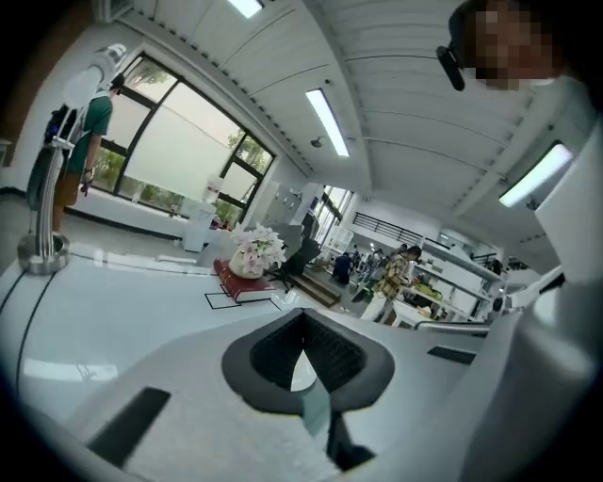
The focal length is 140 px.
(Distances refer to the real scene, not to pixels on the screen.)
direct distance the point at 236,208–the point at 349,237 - 345.7cm
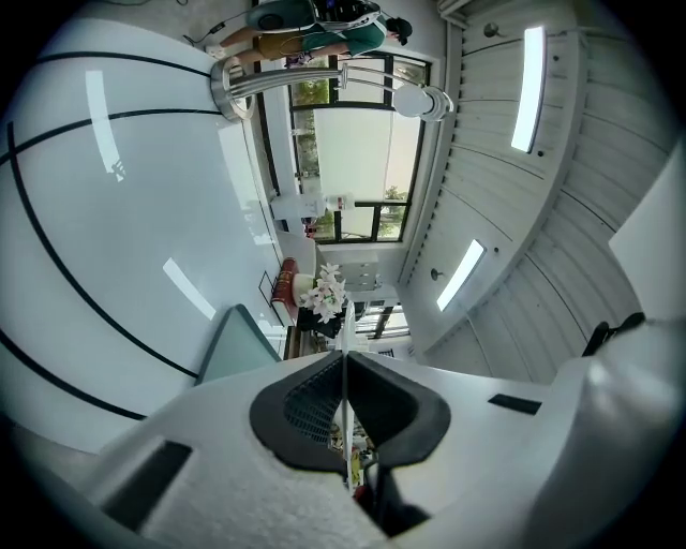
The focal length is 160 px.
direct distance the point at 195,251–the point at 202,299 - 7.6cm
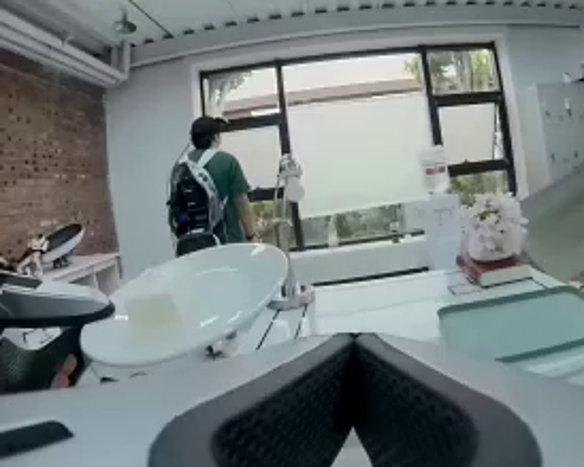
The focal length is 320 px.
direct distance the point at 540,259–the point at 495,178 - 135.4cm
